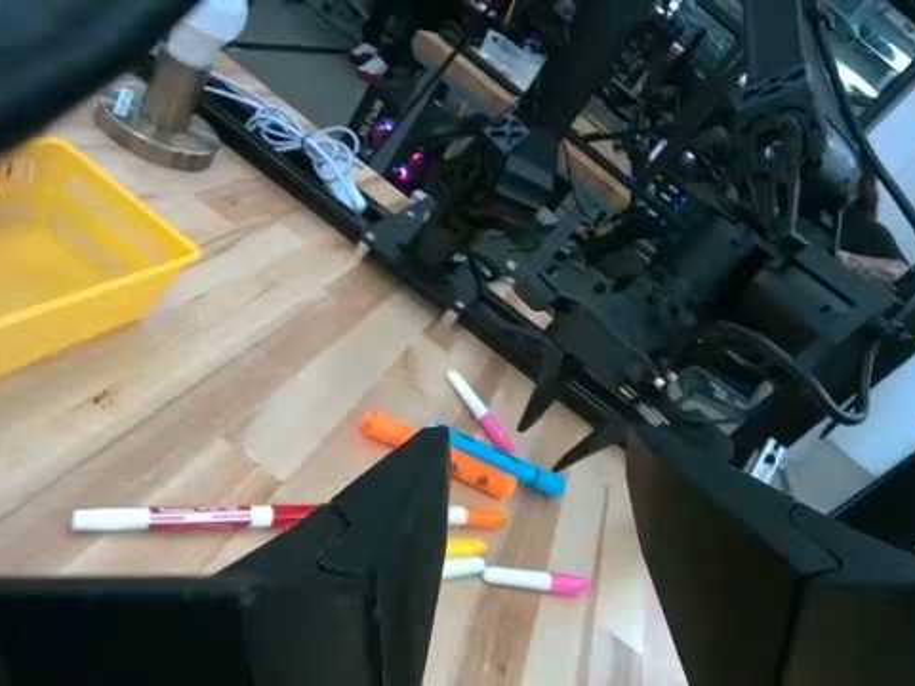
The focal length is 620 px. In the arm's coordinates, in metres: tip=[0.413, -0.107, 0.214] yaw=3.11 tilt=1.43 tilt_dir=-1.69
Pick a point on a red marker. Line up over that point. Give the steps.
Red marker: at (241, 515)
Spot straight below the gripper: below the picture
Gap right in the picture ≈ -0.029 m
Gap up in the picture ≈ 0.145 m
Picture right, in the arm's axes = (cos(yaw), sin(yaw)) = (cos(3.11), sin(3.11)) = (-1.000, 0.032)
Picture up, in the arm's axes = (-sin(yaw), cos(yaw)) = (-0.032, -1.000)
Move = gap right * picture right + gap up * picture up = -0.029 * (-1.000, 0.032) + 0.145 * (-0.032, -1.000) = (0.024, -0.146) m
New position = tip + move = (0.413, -0.107) + (0.024, -0.146) = (0.437, -0.253) m
Distance to move = sqrt(0.024^2 + (-0.146)^2) = 0.148 m
Lined up to begin with (within 0.02 m)? 0.148 >= 0.02, so no
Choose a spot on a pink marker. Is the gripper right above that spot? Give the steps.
Pink marker: at (481, 412)
Spot straight below the gripper: below the picture
Gap right in the picture ≈ 0.110 m
Gap up in the picture ≈ 0.337 m
Picture right, in the arm's axes = (cos(yaw), sin(yaw)) = (cos(3.11), sin(3.11)) = (-1.000, 0.032)
Picture up, in the arm's axes = (-sin(yaw), cos(yaw)) = (-0.032, -1.000)
Move = gap right * picture right + gap up * picture up = 0.110 * (-1.000, 0.032) + 0.337 * (-0.032, -1.000) = (-0.121, -0.333) m
New position = tip + move = (0.413, -0.107) + (-0.121, -0.333) = (0.292, -0.440) m
Distance to move = sqrt((-0.121)^2 + (-0.333)^2) = 0.354 m
Lined up (within 0.02 m)? 0.354 >= 0.02, so no
